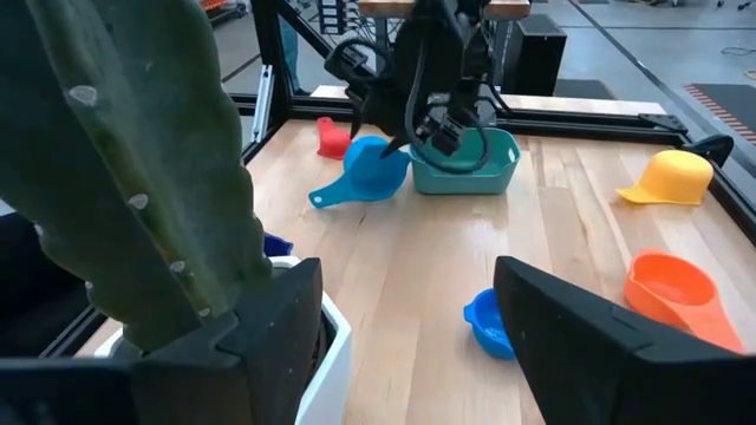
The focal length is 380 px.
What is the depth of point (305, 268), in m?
0.09
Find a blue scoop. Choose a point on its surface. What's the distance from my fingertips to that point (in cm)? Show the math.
Where the fingertips would meet: pixel (413, 273), depth ≈ 10.9 cm
Blue scoop: pixel (369, 183), depth ≈ 54.3 cm
Ahead = object depth − fingertip depth = 54.3 − 10.9 = 43.4 cm
Right of the fingertips ≈ -2.1 cm
Down from the fingertips ≈ -5.5 cm
Straight-line distance = √(ahead² + right² + down²) = √(43.4² + (-2.1)² + (-5.5)²) = 43.8 cm
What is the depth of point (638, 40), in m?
4.09
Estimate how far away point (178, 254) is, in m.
0.12
